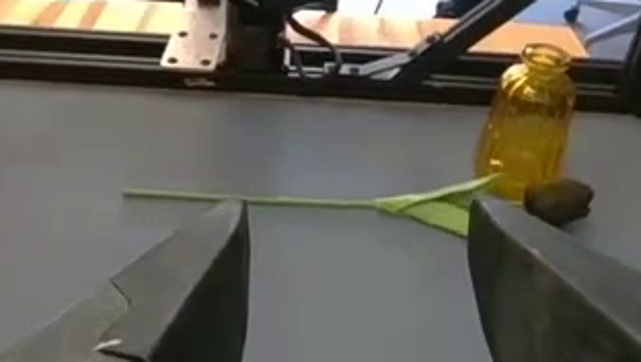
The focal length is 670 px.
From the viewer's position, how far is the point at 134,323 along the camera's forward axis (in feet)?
0.217

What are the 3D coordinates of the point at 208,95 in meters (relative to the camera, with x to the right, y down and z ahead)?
(-0.102, -0.078, 0.599)

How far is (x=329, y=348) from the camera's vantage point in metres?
0.393

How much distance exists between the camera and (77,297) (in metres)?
0.406

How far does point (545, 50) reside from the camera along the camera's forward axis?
1.559ft

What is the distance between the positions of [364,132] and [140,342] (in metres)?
0.513

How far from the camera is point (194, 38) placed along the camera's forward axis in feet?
2.062

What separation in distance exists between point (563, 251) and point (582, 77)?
620 mm

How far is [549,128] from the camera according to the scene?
1.591ft

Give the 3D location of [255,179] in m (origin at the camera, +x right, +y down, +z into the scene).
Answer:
(-0.050, -0.002, 0.509)

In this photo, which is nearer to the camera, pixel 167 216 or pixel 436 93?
pixel 167 216

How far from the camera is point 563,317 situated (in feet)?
0.256

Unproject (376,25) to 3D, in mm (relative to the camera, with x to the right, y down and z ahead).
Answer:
(61, -171, 720)

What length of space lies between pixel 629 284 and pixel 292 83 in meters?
0.543

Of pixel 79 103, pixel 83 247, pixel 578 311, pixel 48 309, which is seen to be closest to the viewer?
pixel 578 311

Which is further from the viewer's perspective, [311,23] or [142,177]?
[311,23]

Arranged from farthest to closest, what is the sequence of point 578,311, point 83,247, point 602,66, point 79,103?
point 602,66
point 79,103
point 83,247
point 578,311

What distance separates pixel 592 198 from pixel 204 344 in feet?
1.483

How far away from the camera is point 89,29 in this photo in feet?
2.116

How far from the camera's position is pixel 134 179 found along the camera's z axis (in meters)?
0.495

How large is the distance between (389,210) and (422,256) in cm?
4.6

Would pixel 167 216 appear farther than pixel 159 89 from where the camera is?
No

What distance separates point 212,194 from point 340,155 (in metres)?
0.112
